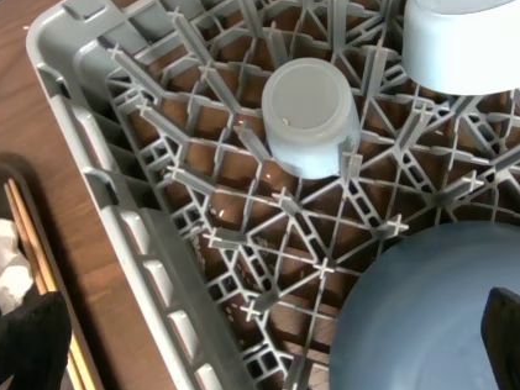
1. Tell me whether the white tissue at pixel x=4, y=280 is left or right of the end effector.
To bring the tool in line with the white tissue at pixel x=4, y=280, nudge it left.
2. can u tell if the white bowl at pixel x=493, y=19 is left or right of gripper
Compared with the jaws, the white bowl at pixel x=493, y=19 is off to the right.
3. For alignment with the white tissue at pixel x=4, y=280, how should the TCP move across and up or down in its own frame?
In gripper coordinates, pointing the fingers straight at the white tissue at pixel x=4, y=280 calls for a shift of 24.9 cm left and 16.1 cm down.
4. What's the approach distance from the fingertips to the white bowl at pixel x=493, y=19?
The forward distance from the fingertips along the gripper's axis to the white bowl at pixel x=493, y=19 is 17.9 cm.
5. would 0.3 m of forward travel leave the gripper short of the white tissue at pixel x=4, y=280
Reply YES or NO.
NO
